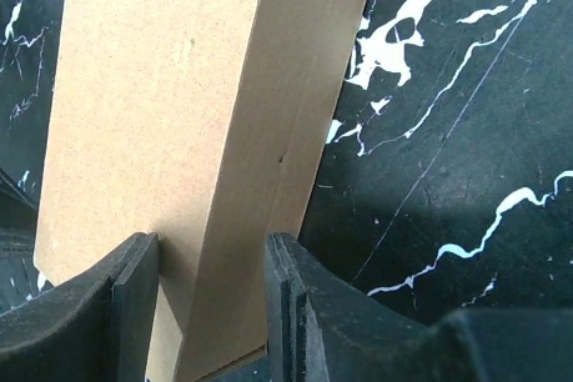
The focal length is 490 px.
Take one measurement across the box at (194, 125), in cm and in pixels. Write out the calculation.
Real size ≈ 9.7 cm
Endpoints: (52, 108), (324, 141)
Size in the image = sqrt((324 - 52)^2 + (141 - 108)^2) = 274 px
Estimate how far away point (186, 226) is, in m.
0.139
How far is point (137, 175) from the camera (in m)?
0.151
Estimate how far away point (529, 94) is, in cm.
12.4
